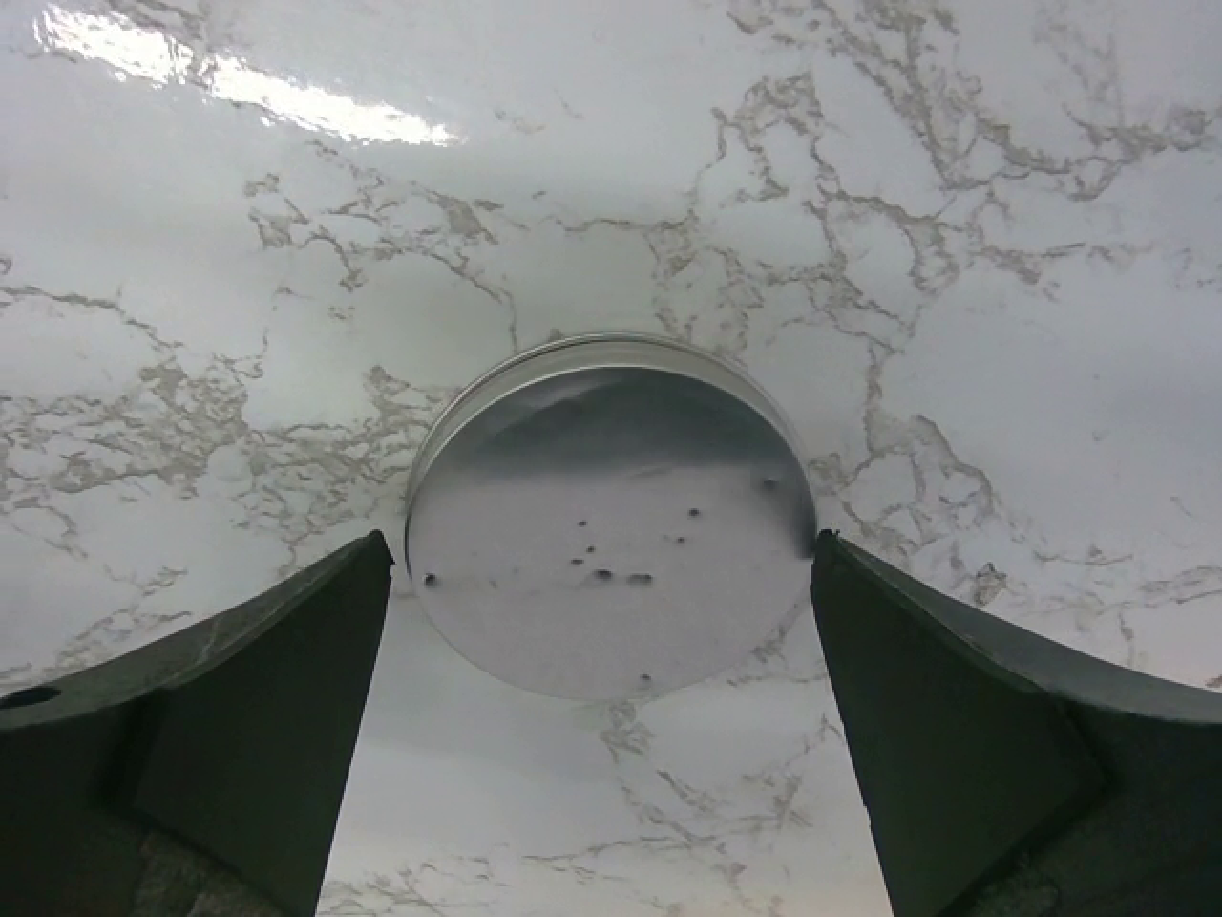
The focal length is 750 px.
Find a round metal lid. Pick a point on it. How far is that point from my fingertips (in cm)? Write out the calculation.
Where the fingertips would meet: at (598, 564), depth ~ 14.9 cm
Round metal lid: at (613, 507), depth ~ 14.4 cm
Ahead = object depth - fingertip depth = 14.4 - 14.9 = -0.5 cm
Right of the fingertips ~ 0.3 cm
Down from the fingertips ~ -1.2 cm
Straight-line distance = sqrt(ahead**2 + right**2 + down**2) = sqrt((-0.5)**2 + 0.3**2 + (-1.2)**2) = 1.3 cm
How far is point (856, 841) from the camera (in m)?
0.227
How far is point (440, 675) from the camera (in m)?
0.183
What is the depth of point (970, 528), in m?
0.169
